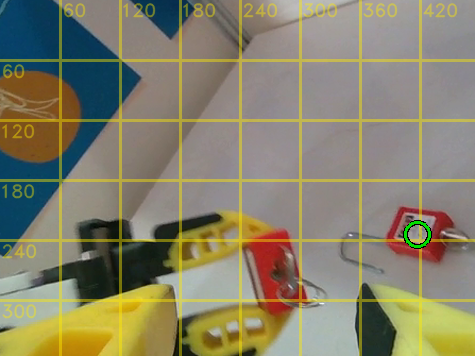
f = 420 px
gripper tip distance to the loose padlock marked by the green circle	0.288 m
